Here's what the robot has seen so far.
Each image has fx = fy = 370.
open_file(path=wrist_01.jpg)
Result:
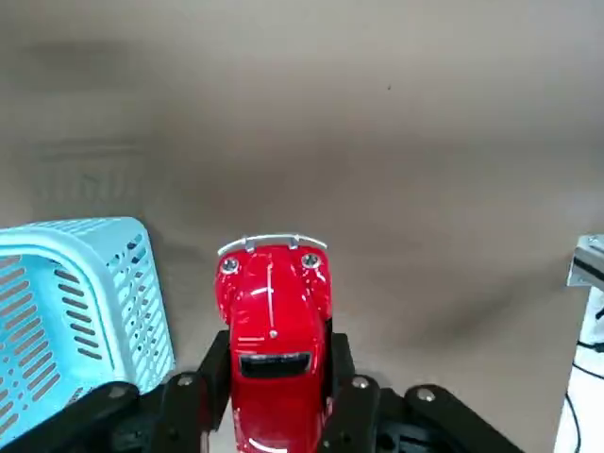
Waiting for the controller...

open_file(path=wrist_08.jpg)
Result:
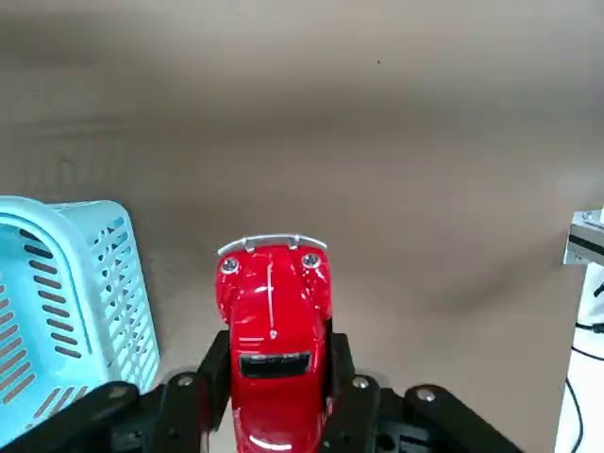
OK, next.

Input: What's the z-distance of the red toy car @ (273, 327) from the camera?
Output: Approx. 131 millimetres.
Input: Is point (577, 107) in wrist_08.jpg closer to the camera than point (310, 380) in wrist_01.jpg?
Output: No.
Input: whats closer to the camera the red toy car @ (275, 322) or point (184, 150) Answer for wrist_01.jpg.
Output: The red toy car @ (275, 322).
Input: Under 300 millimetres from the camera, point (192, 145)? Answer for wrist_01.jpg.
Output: No.
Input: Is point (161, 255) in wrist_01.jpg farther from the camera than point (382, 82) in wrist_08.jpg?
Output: Yes.
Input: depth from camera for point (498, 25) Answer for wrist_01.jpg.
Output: Approx. 413 millimetres.
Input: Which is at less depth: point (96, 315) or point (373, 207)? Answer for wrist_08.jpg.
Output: Point (96, 315).
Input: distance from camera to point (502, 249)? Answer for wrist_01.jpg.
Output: Approx. 498 millimetres.
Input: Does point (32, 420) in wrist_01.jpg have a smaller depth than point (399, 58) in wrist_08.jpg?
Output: No.
